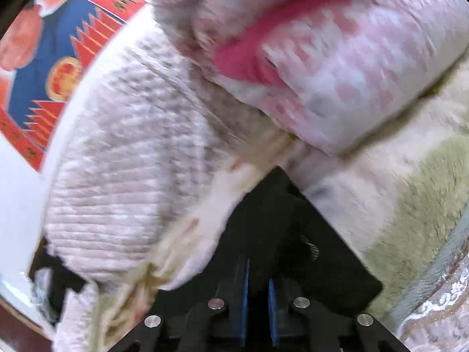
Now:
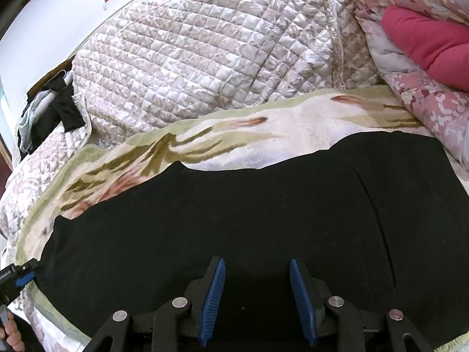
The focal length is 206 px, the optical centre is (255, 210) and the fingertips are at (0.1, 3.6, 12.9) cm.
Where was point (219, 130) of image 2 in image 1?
[176, 247]
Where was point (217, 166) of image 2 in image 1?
[182, 281]
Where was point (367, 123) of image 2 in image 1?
[252, 180]
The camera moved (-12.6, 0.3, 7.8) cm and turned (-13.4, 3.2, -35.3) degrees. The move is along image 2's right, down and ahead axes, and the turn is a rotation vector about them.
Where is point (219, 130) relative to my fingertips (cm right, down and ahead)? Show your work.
In image 1: (176, 247)
Lens distortion: too large to triangulate
Estimated depth: about 32.8 cm
Right of the camera: about -6.2 cm
Down from the camera: about -13.6 cm
From the fingertips = (right, down, depth) - fingertips = (-6.2, -13.6, 32.8) - (0.1, 3.6, 12.9) = (-6.3, -17.2, 19.9) cm
Between the fingers? no
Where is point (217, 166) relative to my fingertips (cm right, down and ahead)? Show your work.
In image 1: (182, 281)
Lens distortion: too large to triangulate
Estimated depth: about 26.4 cm
Right of the camera: about -5.1 cm
Down from the camera: about -5.8 cm
From the fingertips = (right, down, depth) - fingertips = (-5.1, -5.8, 26.4) - (0.1, 3.6, 12.9) = (-5.2, -9.4, 13.5) cm
Between the fingers? no
